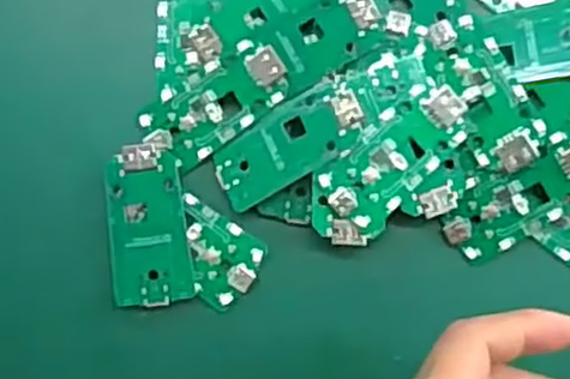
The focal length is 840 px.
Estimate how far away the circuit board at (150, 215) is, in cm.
33.7
